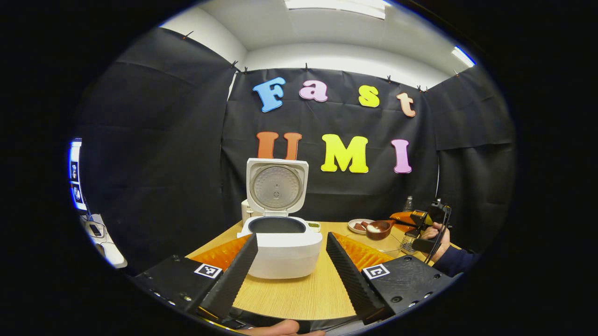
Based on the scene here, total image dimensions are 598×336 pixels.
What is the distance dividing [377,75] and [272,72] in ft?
3.213

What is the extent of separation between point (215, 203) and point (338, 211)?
83.0cm

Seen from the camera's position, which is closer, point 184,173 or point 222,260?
point 222,260

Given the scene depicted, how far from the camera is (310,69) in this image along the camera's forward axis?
99.7 centimetres

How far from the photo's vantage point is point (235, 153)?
0.937 m

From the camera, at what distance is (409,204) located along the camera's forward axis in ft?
2.420

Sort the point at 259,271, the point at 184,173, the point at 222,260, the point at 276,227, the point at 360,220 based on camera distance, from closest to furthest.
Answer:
the point at 222,260, the point at 259,271, the point at 276,227, the point at 184,173, the point at 360,220

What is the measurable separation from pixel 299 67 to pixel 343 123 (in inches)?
28.42

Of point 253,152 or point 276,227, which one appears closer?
point 276,227

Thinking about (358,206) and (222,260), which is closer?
(222,260)

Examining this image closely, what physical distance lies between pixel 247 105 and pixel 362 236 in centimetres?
121.2

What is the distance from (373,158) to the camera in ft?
3.136

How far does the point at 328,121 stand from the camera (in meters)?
0.976

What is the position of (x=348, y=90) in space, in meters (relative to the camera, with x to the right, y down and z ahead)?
(0.385, -0.733, 0.977)

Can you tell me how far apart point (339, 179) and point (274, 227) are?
61.0 cm

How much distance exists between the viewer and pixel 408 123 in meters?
0.932

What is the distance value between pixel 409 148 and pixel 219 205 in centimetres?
149.5

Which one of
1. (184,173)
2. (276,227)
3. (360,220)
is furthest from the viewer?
(360,220)

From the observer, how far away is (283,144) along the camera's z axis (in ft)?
3.168

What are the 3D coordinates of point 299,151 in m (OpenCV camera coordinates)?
(-0.001, -0.148, 0.962)

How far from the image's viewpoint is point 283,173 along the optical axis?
0.479 m

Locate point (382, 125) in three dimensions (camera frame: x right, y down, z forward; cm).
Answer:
(63.6, -40.6, 96.4)

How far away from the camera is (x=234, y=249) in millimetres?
98
